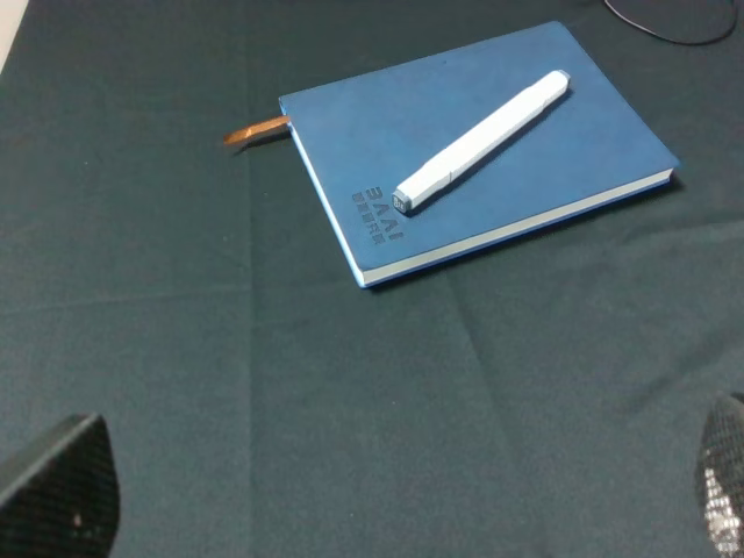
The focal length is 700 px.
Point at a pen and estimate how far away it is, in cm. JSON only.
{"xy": [483, 142], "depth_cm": 42.3}
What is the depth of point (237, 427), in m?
0.35
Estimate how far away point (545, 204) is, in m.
0.41
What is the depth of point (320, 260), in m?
0.41
